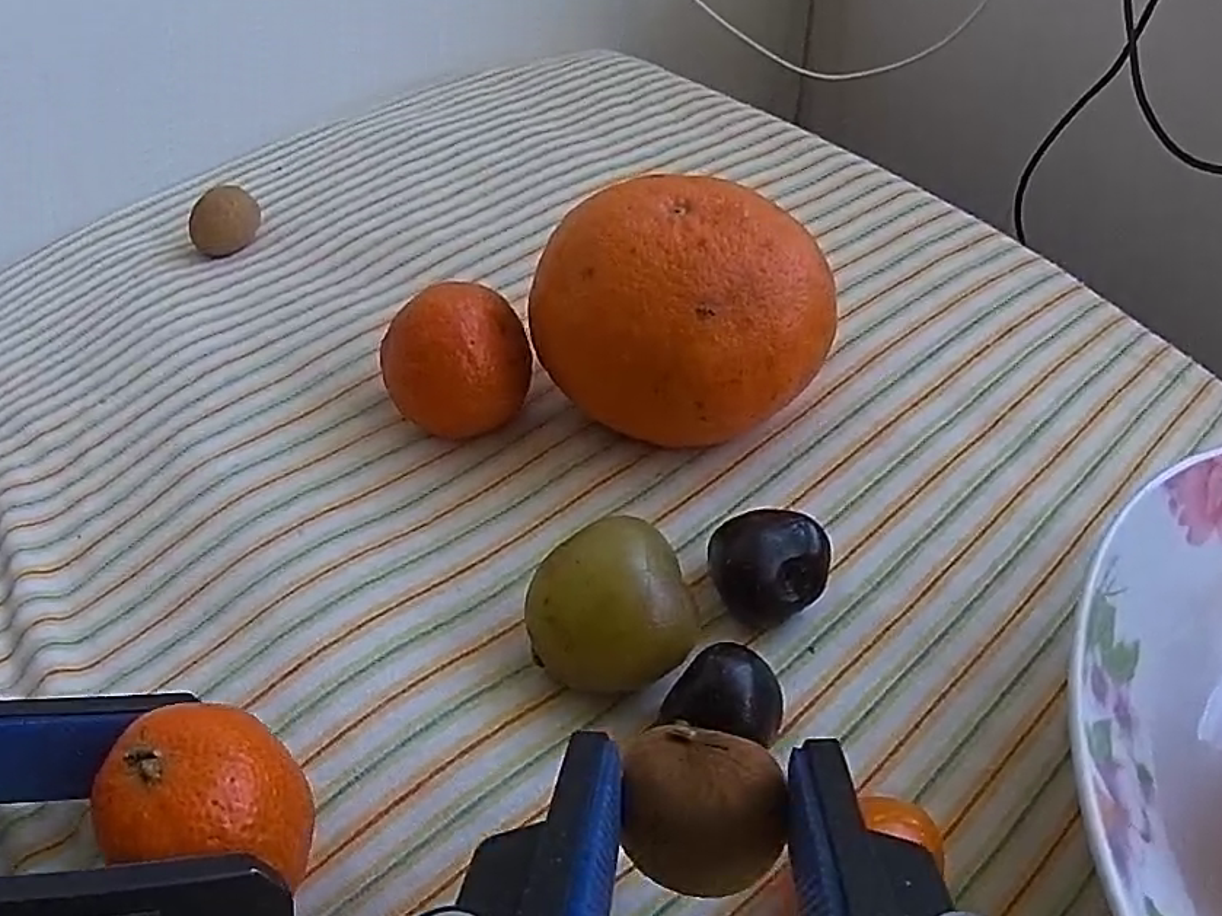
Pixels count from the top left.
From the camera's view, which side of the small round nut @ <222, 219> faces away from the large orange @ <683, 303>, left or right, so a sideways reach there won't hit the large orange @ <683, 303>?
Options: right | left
left
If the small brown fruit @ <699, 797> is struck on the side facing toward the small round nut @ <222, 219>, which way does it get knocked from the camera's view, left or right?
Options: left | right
right
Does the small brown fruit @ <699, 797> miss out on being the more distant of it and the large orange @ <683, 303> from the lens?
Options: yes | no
yes
